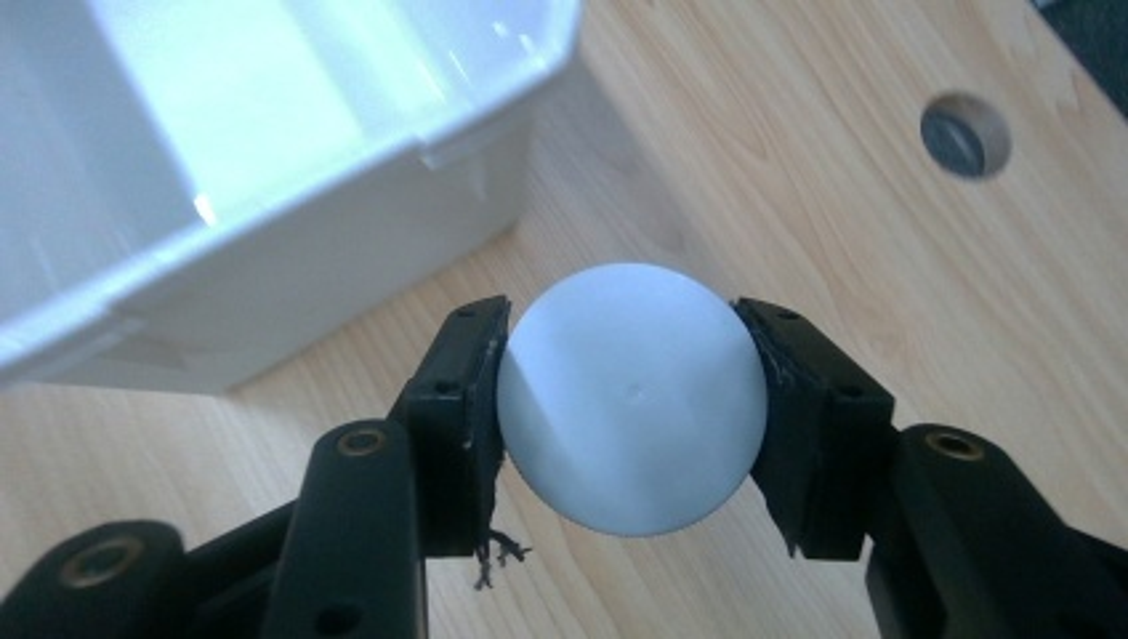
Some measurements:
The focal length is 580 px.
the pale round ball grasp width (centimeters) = 3.9
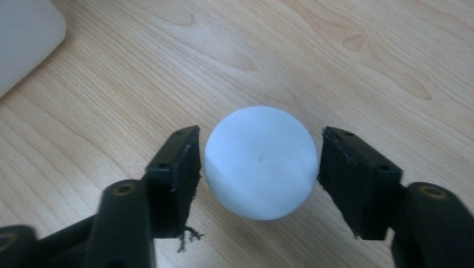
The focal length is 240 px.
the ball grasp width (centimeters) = 3.4
